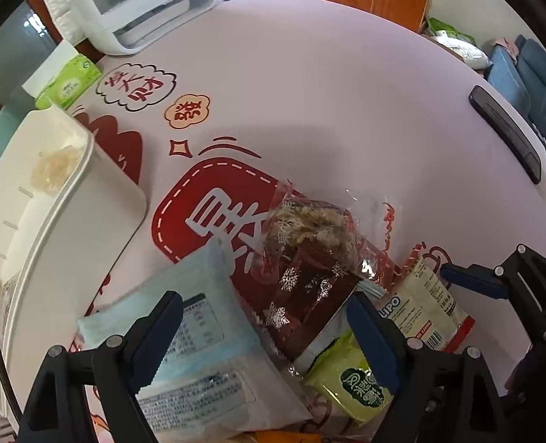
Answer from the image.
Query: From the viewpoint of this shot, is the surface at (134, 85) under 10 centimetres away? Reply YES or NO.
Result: NO
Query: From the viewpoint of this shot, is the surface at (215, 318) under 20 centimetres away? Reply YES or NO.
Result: YES
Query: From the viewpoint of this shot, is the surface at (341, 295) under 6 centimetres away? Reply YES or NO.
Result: NO
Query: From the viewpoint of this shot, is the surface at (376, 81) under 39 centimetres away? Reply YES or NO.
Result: YES
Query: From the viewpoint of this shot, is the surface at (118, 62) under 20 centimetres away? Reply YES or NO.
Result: NO
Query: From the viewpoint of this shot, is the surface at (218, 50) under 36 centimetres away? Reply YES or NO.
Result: YES
